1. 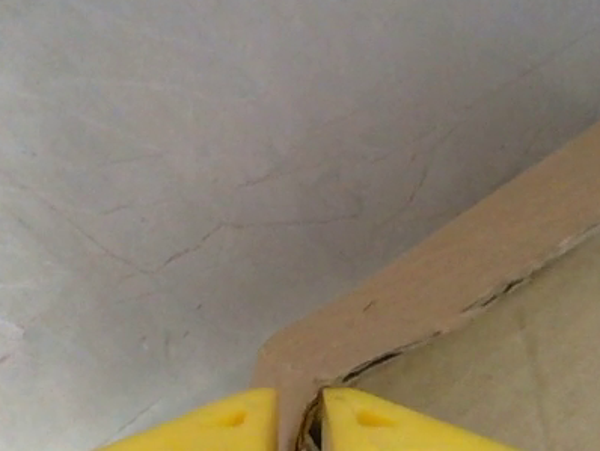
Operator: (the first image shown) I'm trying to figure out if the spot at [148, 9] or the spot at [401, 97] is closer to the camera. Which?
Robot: spot at [148, 9]
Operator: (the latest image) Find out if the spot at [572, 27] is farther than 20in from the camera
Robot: nope
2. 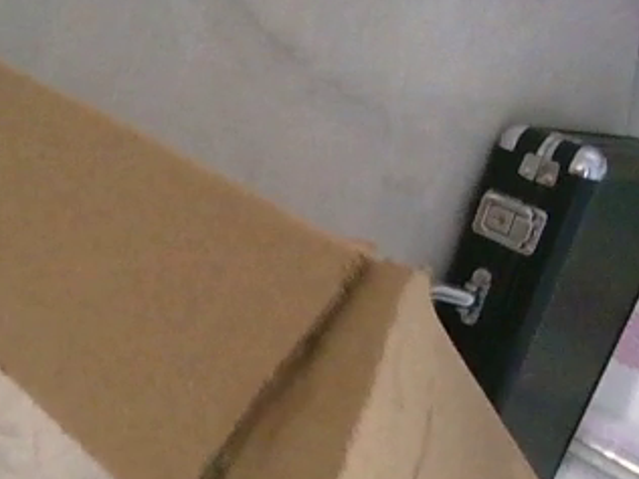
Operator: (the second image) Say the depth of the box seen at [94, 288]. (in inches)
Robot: 5.5
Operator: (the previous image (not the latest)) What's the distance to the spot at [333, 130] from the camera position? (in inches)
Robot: 9.9
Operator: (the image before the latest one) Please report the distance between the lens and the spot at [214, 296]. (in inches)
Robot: 9.4
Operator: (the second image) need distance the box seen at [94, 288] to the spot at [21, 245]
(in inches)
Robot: 0.9
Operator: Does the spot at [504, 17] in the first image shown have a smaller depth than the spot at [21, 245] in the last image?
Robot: nope
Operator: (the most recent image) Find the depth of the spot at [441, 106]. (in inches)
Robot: 16.9
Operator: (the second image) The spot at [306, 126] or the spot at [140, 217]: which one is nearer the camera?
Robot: spot at [140, 217]
